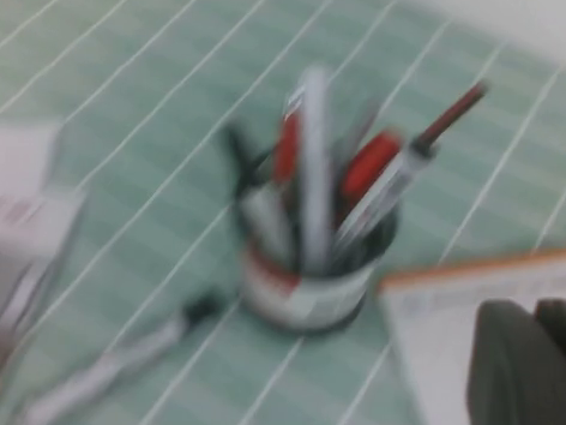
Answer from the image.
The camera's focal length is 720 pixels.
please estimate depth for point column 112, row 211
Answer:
515 millimeters.
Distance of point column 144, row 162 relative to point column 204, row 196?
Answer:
56 millimeters.
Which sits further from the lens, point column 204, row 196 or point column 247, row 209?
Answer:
Point column 204, row 196.
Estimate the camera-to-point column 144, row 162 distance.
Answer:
542 millimeters.
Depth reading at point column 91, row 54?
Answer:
604 millimeters.
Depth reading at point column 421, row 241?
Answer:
511 millimeters.
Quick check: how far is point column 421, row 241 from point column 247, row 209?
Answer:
161 millimeters.
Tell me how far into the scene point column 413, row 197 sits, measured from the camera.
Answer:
534 millimeters.
